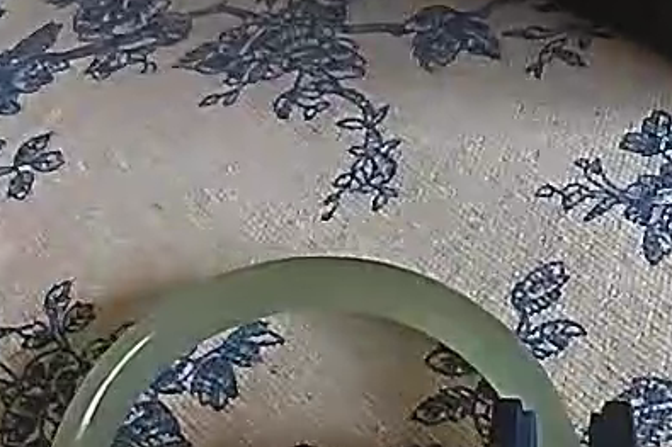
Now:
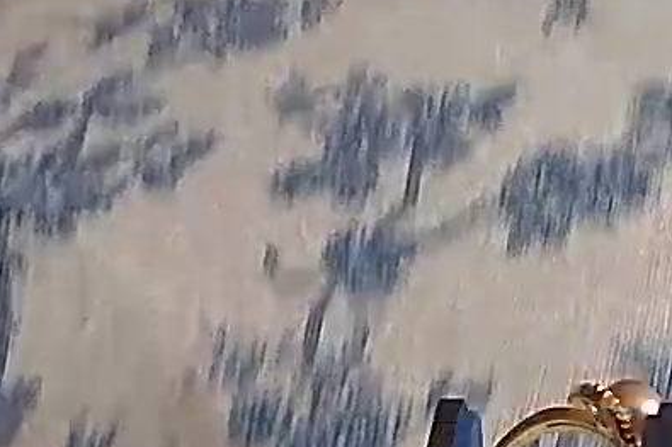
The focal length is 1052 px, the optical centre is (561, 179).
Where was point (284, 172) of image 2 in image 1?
out of view
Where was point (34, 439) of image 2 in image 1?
out of view
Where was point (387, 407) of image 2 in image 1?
out of view
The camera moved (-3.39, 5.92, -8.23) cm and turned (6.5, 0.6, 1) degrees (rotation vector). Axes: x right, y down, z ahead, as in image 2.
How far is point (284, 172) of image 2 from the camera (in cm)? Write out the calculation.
In image 1: out of view, so can't triangulate
Depth by eye ≈ 20.7 cm
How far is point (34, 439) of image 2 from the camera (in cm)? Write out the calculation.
In image 1: out of view, so can't triangulate
Depth by eye ≈ 16.1 cm
